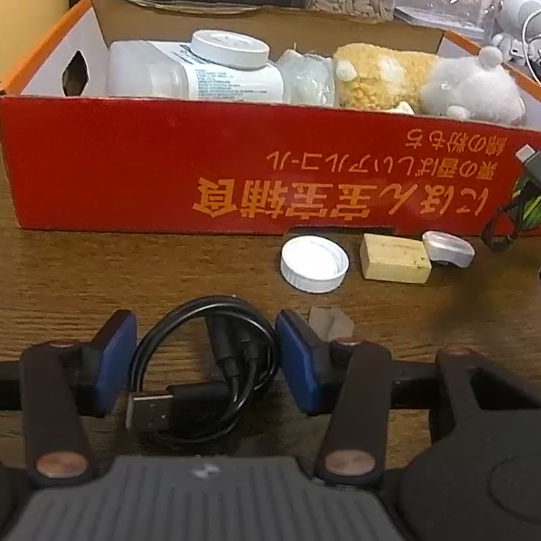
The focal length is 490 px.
Would a robot that believes the white cap at (312, 264) is further left than the white bottle at (203, 71) in this view be mistaken?
Yes.
Could the gripper sweep through the whole left half of the photo and hit the yellow block at (393, 268)?
No.
Setting something down next to the yellow block at (393, 268) but not between the white bottle at (203, 71) and the yellow block at (393, 268), which side of the yellow block at (393, 268) should it go, left or right?
Right.
Which way, left or right in the image, would the white cap at (312, 264) be shoved if the plush toy were pushed straight into it?
Left.
